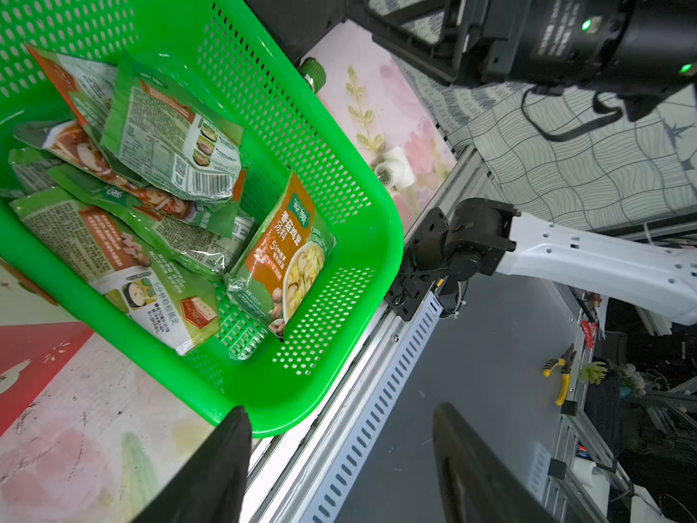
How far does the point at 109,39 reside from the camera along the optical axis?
27.0cm

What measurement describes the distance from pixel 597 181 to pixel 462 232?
38.9 centimetres

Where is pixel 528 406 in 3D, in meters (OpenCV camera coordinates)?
(0.345, 0.261, 0.579)

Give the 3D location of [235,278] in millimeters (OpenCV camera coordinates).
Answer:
(-99, 14, 254)

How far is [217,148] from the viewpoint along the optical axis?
0.967ft

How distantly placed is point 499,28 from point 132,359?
29.1 centimetres

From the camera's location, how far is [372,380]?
0.402m

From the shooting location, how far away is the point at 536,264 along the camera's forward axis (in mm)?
345

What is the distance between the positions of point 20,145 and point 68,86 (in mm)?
83

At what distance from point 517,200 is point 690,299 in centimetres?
40.2

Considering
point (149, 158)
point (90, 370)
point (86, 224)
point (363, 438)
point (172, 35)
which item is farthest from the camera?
point (363, 438)

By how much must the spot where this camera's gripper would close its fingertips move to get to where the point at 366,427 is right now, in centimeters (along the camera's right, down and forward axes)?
(2.5, 15.3, 28.9)

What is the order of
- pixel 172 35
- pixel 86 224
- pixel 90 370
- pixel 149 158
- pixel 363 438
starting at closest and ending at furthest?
pixel 86 224, pixel 149 158, pixel 90 370, pixel 172 35, pixel 363 438

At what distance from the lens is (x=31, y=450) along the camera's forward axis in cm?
22.5

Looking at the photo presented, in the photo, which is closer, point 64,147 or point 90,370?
point 64,147

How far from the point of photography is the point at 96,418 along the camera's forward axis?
24.9 cm

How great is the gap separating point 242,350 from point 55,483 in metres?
0.164

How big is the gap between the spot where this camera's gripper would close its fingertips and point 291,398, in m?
0.175

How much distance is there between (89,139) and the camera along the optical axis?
8.25 inches

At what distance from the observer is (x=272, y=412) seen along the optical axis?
0.239 m

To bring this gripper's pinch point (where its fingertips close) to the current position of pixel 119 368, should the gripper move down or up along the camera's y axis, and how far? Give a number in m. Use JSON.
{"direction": "down", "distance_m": 0.042}

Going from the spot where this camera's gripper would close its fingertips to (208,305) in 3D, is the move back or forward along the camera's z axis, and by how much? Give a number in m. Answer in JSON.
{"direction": "forward", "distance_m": 0.135}

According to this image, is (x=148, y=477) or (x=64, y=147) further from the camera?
(x=148, y=477)

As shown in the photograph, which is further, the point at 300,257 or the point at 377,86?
the point at 377,86

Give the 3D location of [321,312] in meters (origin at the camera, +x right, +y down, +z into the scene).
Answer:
(-0.031, 0.054, 0.336)

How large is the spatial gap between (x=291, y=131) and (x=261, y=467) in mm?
345

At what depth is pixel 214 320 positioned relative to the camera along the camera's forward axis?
22.4 cm
